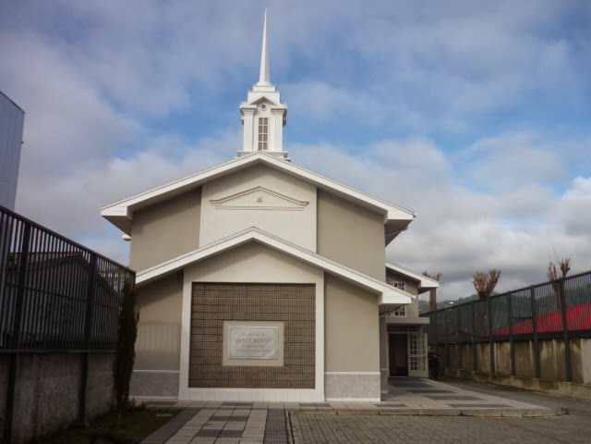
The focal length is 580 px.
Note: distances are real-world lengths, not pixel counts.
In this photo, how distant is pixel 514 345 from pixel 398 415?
10.3 meters

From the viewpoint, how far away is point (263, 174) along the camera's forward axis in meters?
19.8

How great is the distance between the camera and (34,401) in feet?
30.8

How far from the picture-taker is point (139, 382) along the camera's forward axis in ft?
55.6

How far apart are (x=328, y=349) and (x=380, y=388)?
2949mm

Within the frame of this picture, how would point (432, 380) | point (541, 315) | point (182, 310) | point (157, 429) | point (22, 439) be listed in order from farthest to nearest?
point (432, 380)
point (541, 315)
point (182, 310)
point (157, 429)
point (22, 439)

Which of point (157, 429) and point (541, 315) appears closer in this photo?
point (157, 429)

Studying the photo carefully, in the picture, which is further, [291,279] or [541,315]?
[541,315]

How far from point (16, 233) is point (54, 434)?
378 cm

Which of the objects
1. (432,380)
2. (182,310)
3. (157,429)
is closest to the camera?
(157,429)

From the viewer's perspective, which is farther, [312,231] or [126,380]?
[312,231]

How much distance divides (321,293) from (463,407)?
16.6ft

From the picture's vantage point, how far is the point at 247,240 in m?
17.2

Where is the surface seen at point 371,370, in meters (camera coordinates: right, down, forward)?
(2.26, 4.40, 17.30)

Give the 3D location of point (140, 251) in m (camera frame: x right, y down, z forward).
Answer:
(-5.02, 0.94, 18.89)

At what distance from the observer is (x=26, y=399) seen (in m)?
9.09

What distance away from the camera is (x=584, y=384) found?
17.8m

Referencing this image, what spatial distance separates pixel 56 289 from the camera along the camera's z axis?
34.3ft

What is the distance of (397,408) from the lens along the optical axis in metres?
15.7

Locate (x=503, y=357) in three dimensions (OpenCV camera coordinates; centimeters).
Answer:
(875, 569, 2448)

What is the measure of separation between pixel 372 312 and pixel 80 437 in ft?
31.4

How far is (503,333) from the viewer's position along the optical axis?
24.3 metres

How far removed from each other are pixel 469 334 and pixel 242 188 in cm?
1538
